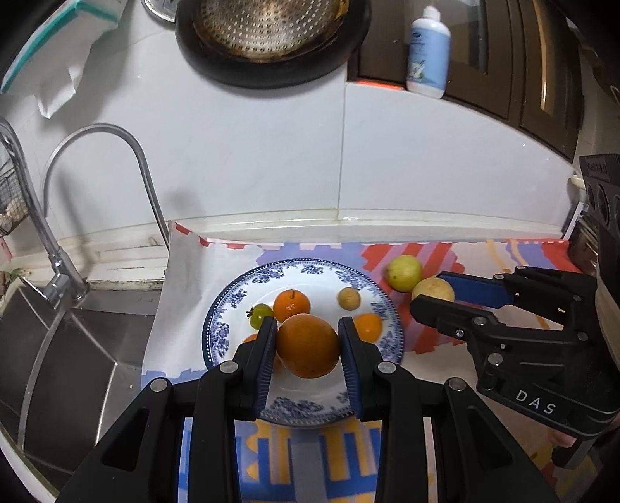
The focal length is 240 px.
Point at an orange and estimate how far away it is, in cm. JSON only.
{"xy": [289, 303], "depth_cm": 24.4}
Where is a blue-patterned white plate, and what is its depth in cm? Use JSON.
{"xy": [295, 400], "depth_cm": 18.9}
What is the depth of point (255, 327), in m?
0.244
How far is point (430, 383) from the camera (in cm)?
7.0
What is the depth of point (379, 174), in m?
0.313
